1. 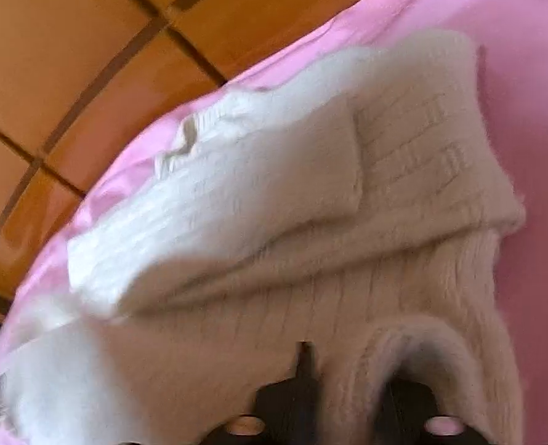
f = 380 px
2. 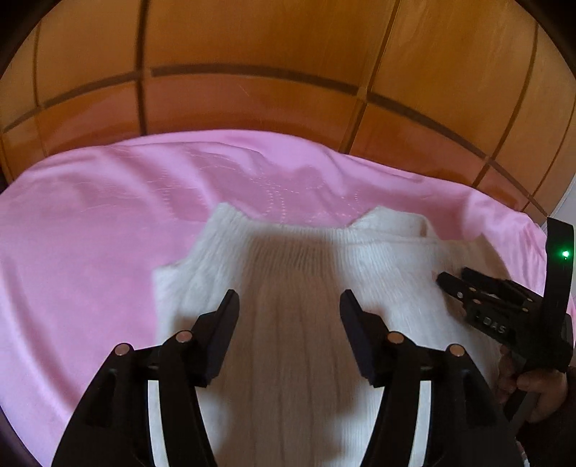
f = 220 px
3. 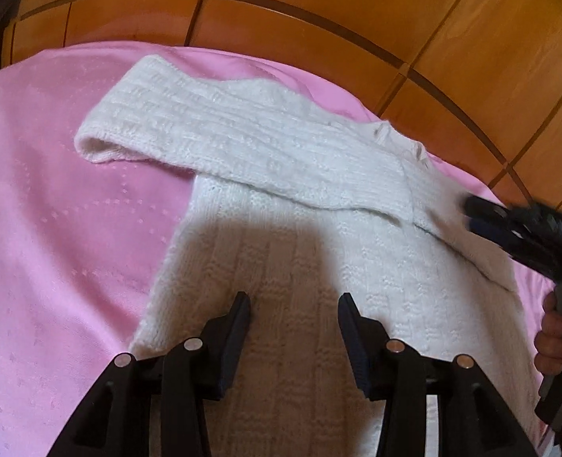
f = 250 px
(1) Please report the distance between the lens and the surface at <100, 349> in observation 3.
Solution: about 2.9 inches
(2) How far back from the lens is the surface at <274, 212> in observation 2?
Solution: about 9.4 inches
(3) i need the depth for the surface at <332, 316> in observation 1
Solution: about 6.7 inches
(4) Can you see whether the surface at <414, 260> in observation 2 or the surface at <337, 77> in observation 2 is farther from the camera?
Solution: the surface at <337, 77> in observation 2
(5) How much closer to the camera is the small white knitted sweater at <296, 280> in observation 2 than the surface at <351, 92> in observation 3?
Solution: 9.1 inches
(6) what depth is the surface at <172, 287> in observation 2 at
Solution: about 5.8 inches
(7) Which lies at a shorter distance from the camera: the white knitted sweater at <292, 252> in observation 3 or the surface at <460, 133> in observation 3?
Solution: the white knitted sweater at <292, 252> in observation 3
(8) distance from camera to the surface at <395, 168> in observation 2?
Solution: about 15.3 inches
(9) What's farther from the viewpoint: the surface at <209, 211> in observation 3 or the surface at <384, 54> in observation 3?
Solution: the surface at <384, 54> in observation 3
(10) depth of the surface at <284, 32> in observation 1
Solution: about 16.0 inches
